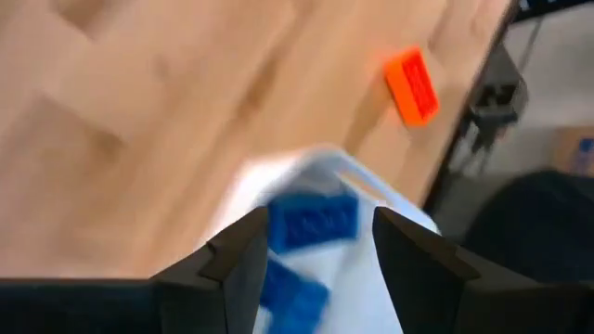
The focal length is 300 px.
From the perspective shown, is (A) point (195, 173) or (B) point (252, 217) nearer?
(B) point (252, 217)

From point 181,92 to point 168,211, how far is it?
7.7cm

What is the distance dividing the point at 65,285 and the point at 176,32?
18.8 cm

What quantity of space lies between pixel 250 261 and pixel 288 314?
0.524ft

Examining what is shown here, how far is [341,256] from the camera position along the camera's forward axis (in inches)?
10.54

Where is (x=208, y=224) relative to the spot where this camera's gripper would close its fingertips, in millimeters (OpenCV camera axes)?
(-73, 18, 97)

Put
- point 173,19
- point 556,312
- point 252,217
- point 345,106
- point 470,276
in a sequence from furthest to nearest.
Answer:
point 345,106
point 173,19
point 252,217
point 470,276
point 556,312

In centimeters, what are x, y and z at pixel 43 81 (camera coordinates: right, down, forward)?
(-13.4, -4.6, 15.5)

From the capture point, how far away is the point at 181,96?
19.1 cm

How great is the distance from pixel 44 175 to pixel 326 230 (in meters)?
0.160

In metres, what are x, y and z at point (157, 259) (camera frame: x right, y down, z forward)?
(-0.091, 0.057, 0.191)

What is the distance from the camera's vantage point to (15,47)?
0.489 ft

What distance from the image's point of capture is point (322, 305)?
0.233 metres

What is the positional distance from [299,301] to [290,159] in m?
0.107

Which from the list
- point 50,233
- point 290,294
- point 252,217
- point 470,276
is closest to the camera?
point 470,276

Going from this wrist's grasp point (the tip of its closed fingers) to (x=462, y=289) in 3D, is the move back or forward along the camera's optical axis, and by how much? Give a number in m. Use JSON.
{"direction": "back", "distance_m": 0.050}

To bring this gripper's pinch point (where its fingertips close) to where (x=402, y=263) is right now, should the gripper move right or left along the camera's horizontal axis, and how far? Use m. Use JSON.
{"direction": "right", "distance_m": 0.019}

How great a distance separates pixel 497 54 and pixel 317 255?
345mm

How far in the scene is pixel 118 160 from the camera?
0.578 ft

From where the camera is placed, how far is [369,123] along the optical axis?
27.8cm

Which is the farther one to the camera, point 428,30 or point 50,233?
point 428,30

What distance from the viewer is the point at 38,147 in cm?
15.6

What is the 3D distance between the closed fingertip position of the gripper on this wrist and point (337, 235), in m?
0.088

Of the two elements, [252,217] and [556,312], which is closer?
[556,312]

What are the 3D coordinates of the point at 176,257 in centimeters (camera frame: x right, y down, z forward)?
(-8.1, 5.8, 19.8)

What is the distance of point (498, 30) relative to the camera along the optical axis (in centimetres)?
38.0

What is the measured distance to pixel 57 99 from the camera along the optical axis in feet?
0.522
